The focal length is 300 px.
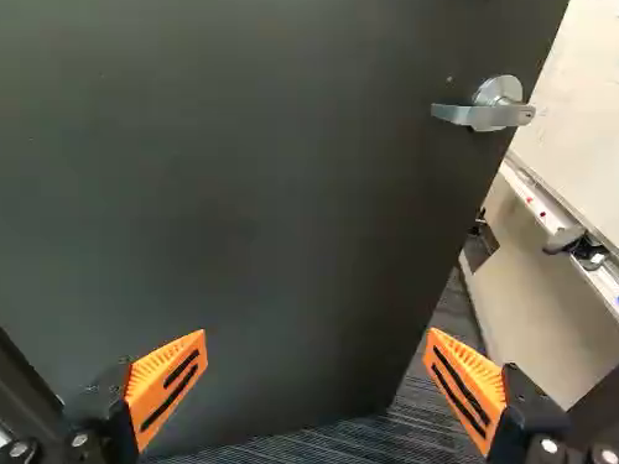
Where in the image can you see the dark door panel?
(234, 193)

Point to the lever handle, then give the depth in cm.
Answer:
(488, 108), 48.1 cm

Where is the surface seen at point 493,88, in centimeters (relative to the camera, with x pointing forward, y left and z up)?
(51.0, -29.8, 23.1)

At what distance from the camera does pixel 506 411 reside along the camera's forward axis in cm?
10.5

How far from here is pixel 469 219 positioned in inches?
25.76

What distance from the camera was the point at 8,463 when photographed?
0.082 m

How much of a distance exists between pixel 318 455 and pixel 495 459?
1019mm

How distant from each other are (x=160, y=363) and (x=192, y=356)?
0.030 metres

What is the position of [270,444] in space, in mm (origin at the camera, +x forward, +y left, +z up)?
(908, 132, -716)

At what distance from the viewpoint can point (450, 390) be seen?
0.146 metres

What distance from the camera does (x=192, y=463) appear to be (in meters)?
0.847

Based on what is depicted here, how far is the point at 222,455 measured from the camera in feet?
2.854

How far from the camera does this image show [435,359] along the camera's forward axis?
164mm

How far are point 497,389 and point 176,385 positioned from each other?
0.505 ft

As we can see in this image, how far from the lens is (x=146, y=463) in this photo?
0.841m
